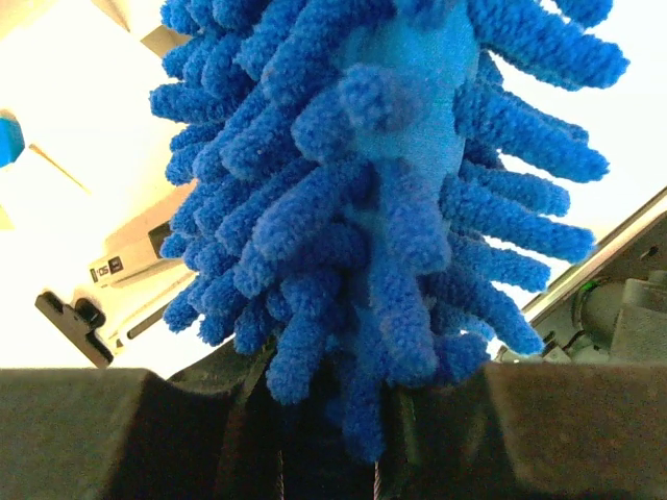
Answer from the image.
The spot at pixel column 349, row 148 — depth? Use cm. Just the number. 6.6
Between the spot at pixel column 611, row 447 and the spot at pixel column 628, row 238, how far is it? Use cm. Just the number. 40.2
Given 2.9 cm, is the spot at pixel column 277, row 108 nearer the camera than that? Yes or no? No.
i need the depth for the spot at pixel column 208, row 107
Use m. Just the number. 0.084
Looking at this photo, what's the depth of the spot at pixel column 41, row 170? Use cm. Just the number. 40.4
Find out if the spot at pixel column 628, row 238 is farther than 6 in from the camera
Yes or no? Yes.
